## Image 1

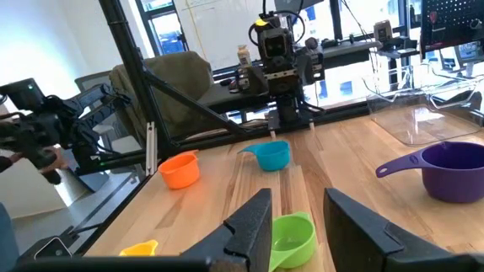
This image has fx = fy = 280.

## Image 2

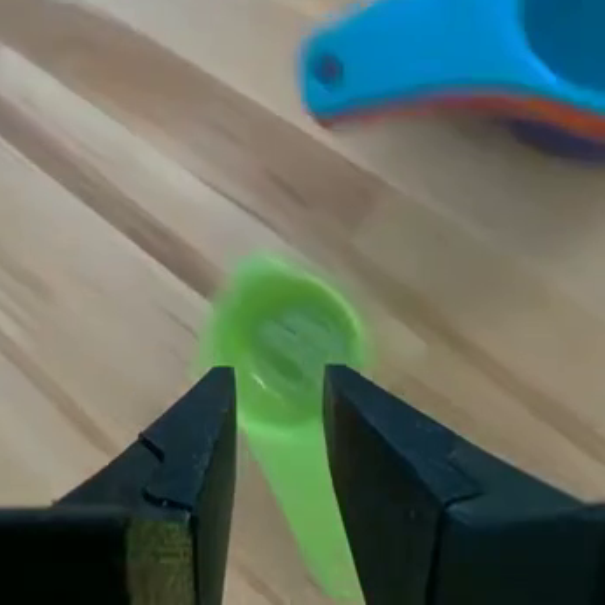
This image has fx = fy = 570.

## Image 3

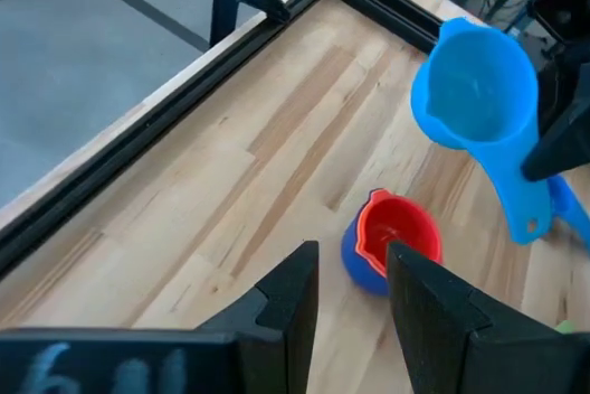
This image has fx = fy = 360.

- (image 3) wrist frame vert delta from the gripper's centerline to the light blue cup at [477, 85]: Up by 43 mm.
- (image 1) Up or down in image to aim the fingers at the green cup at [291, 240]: Down.
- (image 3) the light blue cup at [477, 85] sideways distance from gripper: Right by 83 mm.
